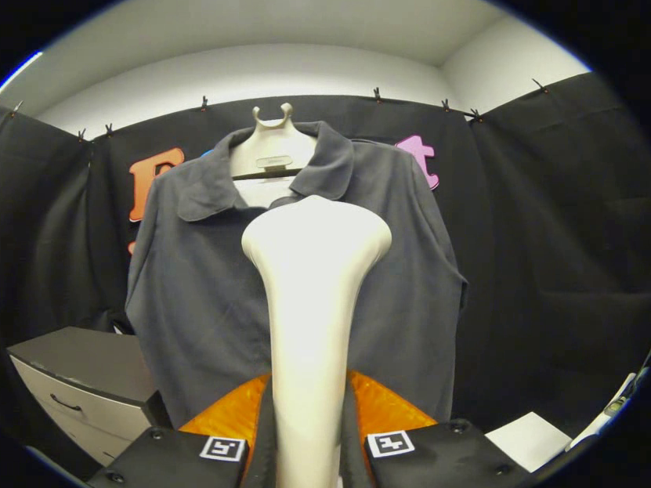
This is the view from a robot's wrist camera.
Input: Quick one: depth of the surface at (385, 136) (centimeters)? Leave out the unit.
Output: 106.8
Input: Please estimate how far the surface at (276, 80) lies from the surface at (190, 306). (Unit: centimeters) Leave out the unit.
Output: 137.4
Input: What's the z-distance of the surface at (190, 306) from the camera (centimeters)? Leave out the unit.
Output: 28.6
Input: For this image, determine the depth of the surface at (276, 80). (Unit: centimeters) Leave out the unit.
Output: 109.0
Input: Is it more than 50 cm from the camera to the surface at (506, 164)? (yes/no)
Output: Yes
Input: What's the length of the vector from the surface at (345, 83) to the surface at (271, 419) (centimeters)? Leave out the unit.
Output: 150.2
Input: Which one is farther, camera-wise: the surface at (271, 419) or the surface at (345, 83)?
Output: surface at (345, 83)
